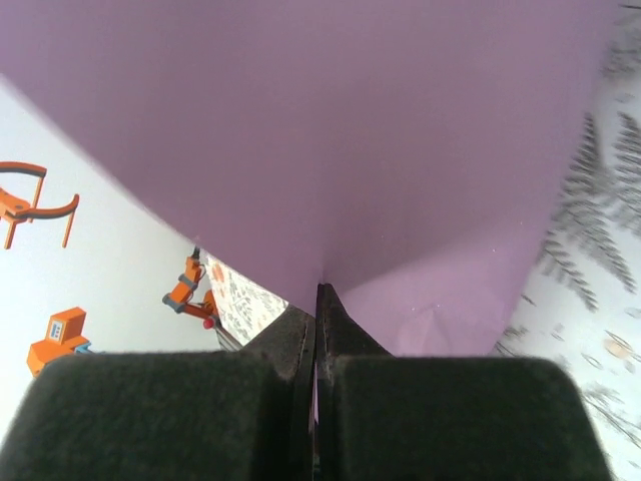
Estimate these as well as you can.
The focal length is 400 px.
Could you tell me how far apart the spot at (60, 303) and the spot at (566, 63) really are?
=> Roughly 85.0 centimetres in a straight line.
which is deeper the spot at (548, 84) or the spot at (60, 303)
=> The spot at (60, 303) is the farther one.
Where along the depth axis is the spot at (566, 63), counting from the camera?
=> About 15.3 centimetres.
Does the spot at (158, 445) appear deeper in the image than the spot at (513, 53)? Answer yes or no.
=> no
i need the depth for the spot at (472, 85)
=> About 16.7 centimetres from the camera.
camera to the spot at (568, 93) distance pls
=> Approximately 15.7 centimetres.
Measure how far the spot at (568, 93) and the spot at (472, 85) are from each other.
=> Close to 3.7 centimetres.
